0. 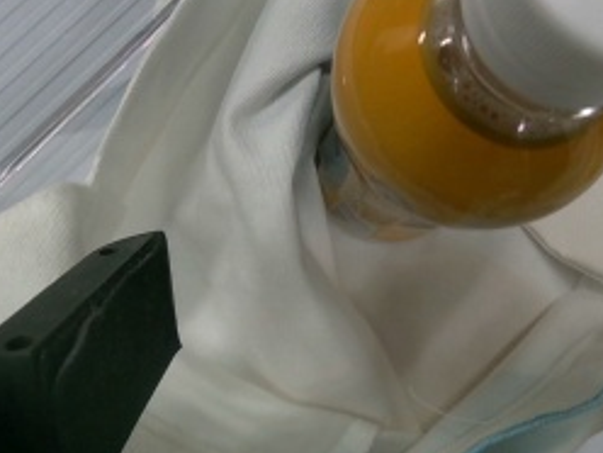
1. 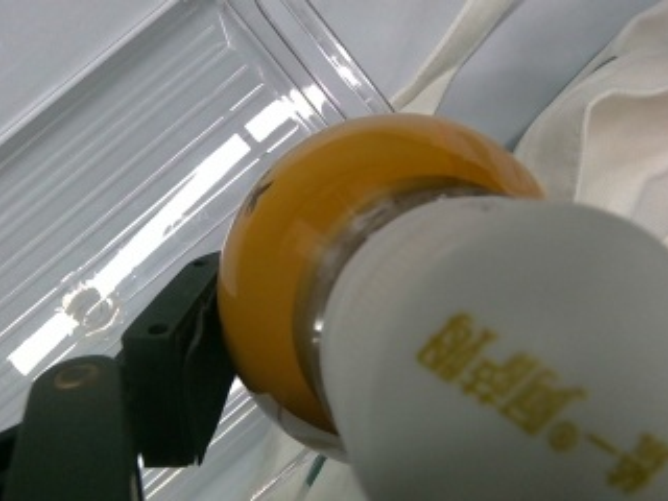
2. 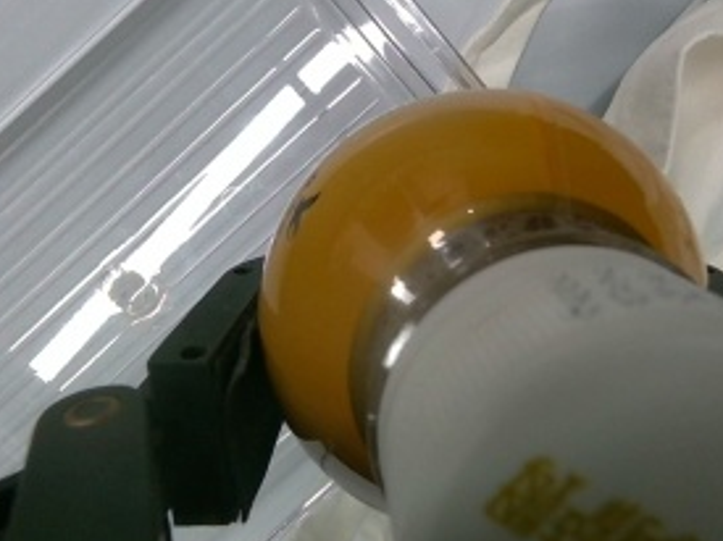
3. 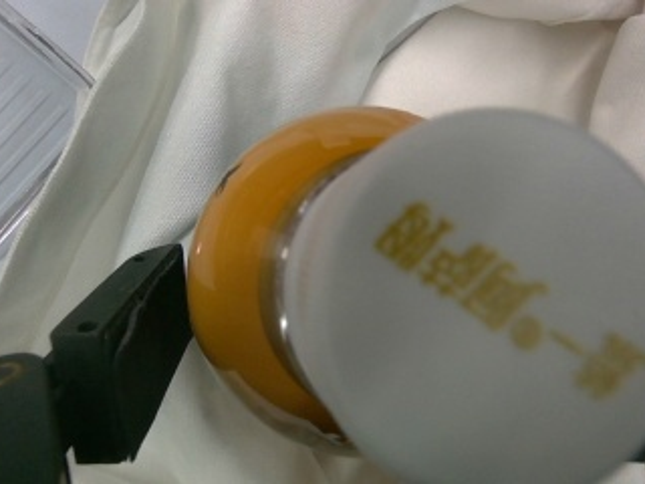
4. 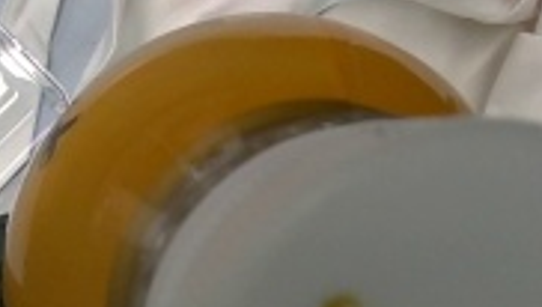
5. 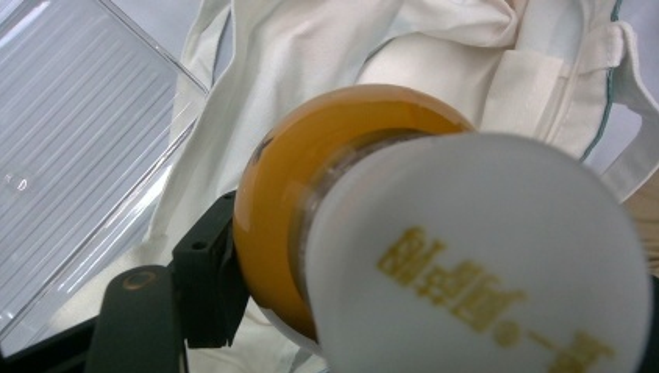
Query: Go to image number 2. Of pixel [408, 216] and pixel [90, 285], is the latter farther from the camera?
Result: yep
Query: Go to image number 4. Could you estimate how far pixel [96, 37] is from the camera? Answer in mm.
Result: 286 millimetres
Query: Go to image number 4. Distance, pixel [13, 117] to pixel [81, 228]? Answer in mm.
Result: 214 millimetres
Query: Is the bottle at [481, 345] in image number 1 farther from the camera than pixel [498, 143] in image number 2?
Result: nope
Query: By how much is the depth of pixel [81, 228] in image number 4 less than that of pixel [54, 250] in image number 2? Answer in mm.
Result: 139 millimetres
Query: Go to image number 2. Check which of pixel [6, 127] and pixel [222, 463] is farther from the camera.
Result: pixel [6, 127]
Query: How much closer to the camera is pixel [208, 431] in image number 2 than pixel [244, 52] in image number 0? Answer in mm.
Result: 69 millimetres
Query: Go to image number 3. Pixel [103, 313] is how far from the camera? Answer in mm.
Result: 70 millimetres
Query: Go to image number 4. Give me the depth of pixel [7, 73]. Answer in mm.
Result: 275 millimetres
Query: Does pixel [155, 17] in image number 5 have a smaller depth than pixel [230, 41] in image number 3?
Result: nope
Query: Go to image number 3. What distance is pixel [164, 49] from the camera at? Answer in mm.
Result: 118 millimetres
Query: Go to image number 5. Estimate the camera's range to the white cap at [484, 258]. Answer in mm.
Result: 51 millimetres
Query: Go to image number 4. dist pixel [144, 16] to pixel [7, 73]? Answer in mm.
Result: 87 millimetres
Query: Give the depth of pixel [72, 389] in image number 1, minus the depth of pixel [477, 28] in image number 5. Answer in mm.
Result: -151 millimetres
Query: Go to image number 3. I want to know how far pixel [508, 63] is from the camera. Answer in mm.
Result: 210 millimetres
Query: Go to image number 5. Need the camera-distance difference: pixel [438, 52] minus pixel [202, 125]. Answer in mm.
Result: 97 millimetres
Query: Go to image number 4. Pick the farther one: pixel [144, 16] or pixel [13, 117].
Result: pixel [13, 117]
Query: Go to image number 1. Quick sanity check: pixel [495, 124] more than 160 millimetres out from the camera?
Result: yep
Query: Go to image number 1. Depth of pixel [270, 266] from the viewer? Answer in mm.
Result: 85 millimetres
